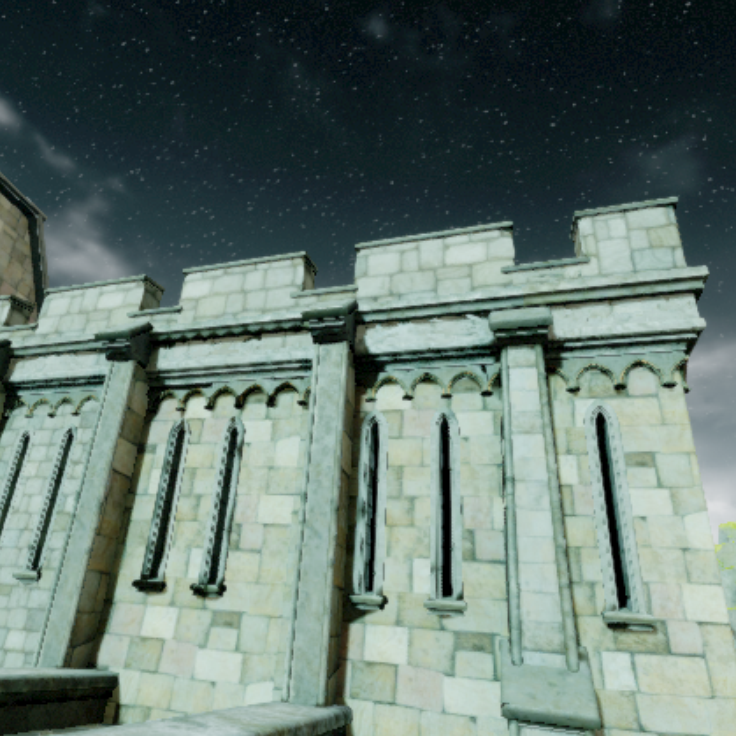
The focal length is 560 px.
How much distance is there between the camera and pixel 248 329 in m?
8.96

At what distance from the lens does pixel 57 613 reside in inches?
284

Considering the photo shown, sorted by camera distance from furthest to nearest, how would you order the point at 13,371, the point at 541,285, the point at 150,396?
the point at 13,371 → the point at 150,396 → the point at 541,285

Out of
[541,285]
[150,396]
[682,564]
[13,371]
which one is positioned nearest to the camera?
[682,564]

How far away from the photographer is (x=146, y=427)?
896 cm

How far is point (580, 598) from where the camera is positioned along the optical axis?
6563mm

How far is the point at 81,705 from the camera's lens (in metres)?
6.56

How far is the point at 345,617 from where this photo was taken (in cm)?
698

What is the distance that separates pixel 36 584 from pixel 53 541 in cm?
66

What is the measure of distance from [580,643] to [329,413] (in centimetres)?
395

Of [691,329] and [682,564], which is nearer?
[682,564]

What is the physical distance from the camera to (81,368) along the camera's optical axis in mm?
9573

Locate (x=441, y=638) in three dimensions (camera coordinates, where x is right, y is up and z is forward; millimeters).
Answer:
(843, -3202, 6654)

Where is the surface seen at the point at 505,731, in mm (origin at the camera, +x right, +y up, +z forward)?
(1436, -3896, 6068)

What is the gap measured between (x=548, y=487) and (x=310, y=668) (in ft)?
11.4

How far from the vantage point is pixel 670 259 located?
26.1 ft

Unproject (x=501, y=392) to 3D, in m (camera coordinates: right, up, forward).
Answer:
(1.77, -0.35, 7.89)

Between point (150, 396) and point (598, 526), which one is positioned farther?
point (150, 396)

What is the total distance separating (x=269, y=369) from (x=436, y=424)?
2.73 meters

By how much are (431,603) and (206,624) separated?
3.06 metres

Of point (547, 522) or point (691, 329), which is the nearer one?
point (547, 522)

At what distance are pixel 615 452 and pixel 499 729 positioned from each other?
11.3 feet

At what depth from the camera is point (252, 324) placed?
29.3 feet
